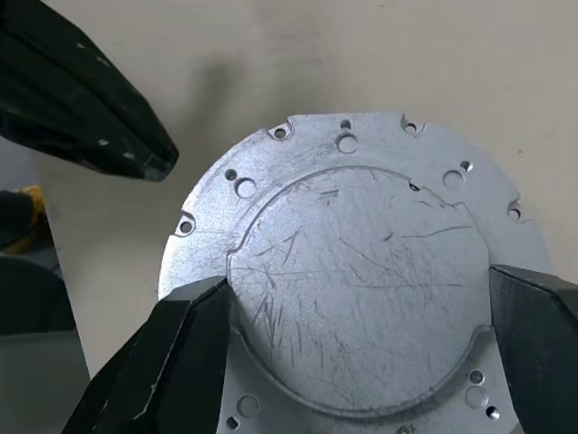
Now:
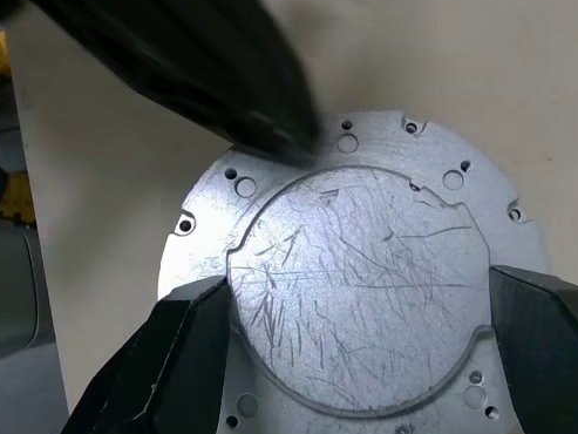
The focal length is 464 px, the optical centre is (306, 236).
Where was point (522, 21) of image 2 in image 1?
[467, 36]
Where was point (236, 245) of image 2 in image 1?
moved
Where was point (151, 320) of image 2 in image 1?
on the gripper
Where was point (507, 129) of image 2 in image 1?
[475, 133]
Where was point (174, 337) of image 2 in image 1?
on the gripper
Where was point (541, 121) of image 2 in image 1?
[507, 117]
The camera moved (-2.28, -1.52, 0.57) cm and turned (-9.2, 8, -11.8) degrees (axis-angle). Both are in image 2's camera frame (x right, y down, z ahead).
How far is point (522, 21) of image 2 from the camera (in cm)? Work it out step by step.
Match in image 1: (467, 36)
Lens distortion: small
Corrected for the turn = (467, 36) rotated by (9.2, -8, 11.8) degrees = (453, -14)
Disparity in x = 453 − 522 = -69 px
Pixels from centre = 453 − 306 = 147 px
Depth = (focal length × move right − pixels from centre × move ahead) / disparity = (464 × (-2.28) − 147 × 0.57) / (-69) = (-1057.92 − 83.79) / (-69) = -1141.71 / (-69) = 16.5 cm
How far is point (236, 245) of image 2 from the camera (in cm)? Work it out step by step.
Match in image 1: it moved, so can't triangulate
Estimated depth ≈ 10.4 cm
